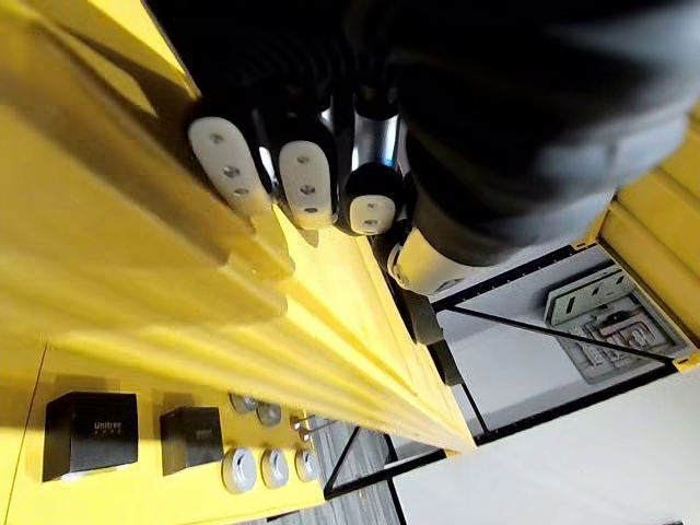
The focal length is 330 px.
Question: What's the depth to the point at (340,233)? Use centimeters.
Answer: about 23.6 centimeters

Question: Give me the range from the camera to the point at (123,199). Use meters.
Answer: about 0.077 meters

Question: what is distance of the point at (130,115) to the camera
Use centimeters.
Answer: about 8.7 centimeters

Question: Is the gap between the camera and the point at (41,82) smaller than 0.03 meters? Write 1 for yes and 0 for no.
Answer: 0

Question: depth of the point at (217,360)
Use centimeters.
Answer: about 12.1 centimeters

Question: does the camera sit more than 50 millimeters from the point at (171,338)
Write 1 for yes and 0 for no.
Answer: 1

